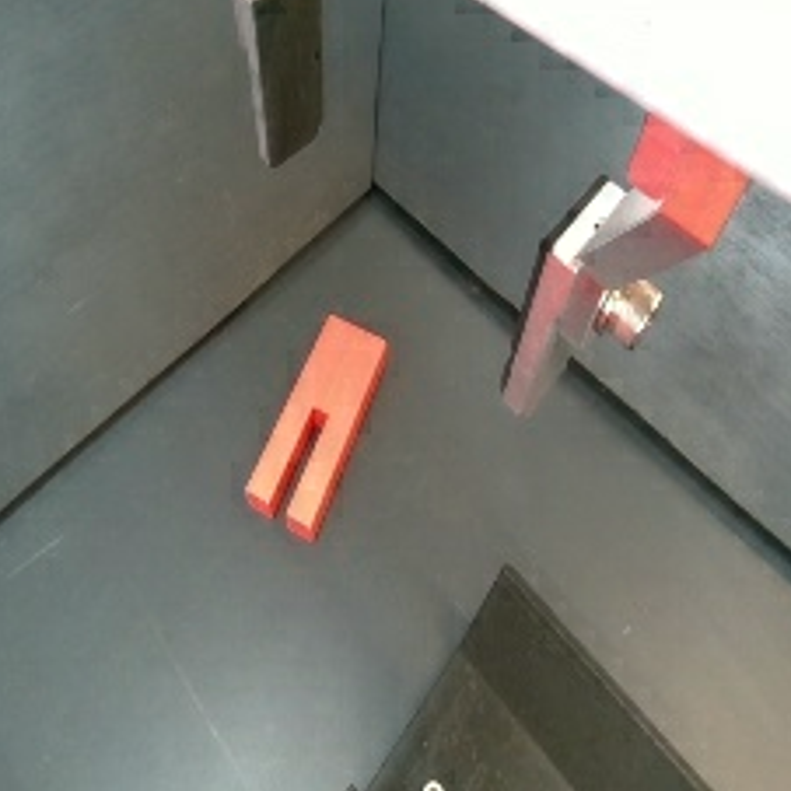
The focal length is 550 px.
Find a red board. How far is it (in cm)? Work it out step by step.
Location: (337, 383)
Edges: (285, 411), (352, 441)
Size in the image = sqrt((352 - 285)^2 + (441 - 411)^2) = 73 px
Actual size: about 4.1 cm
Depth = focal length * actual size / size in the image = 550 * 4.1 / 73 = 30.9 cm
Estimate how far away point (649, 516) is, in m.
0.299
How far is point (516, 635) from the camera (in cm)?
24.7
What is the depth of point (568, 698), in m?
0.235
